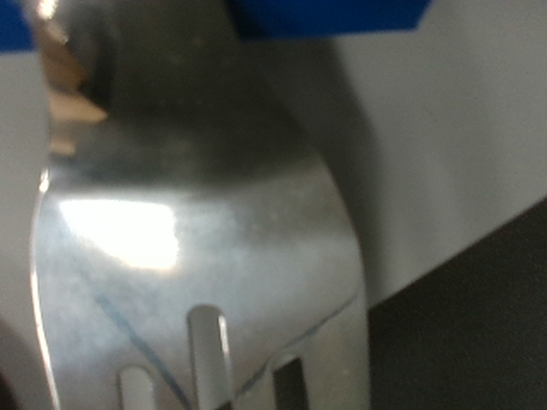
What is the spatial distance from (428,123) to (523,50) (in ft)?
0.063

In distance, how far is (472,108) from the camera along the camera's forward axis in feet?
0.305

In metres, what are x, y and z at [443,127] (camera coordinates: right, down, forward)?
(0.029, -0.014, 0.094)

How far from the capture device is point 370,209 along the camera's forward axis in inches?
4.01

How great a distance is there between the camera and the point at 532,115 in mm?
95

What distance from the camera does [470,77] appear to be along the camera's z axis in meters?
0.090

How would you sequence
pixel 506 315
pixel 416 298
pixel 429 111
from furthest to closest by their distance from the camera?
1. pixel 416 298
2. pixel 506 315
3. pixel 429 111

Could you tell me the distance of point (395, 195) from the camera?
10.1cm

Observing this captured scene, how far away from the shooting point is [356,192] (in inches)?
3.92

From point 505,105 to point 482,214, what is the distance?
2.3cm

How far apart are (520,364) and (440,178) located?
17.8 centimetres

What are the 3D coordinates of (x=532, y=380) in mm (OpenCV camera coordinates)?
(111, 78, 233)

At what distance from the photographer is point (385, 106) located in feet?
0.298

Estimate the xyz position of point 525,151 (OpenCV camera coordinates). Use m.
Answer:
(0.046, -0.010, 0.099)

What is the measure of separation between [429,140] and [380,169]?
10 mm

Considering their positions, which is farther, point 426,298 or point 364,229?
point 426,298

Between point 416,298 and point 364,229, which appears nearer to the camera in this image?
point 364,229

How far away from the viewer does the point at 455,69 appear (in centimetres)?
8.9

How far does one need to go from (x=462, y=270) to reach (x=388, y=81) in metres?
0.211

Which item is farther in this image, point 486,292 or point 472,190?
point 486,292

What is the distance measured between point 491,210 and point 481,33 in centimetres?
3.6

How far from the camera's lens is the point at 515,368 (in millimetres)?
239

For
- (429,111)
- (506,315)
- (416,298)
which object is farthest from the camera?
(416,298)
